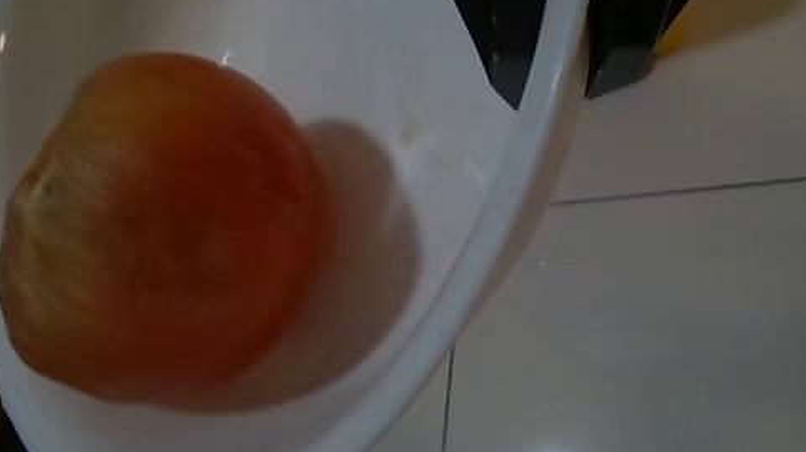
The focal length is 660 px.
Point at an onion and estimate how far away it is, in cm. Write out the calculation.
Pixel: (157, 224)
Endpoints: (72, 387), (258, 85)
Size in pixels = √((258 - 72)² + (387 - 85)²) = 355 px
True size ≈ 6.1 cm
Distance from the camera = focal length × true size / size in pixels = 660 × 6.1 / 355 = 11.3 cm
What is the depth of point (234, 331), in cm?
11.6
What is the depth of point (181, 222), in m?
0.112
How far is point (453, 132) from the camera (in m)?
0.121
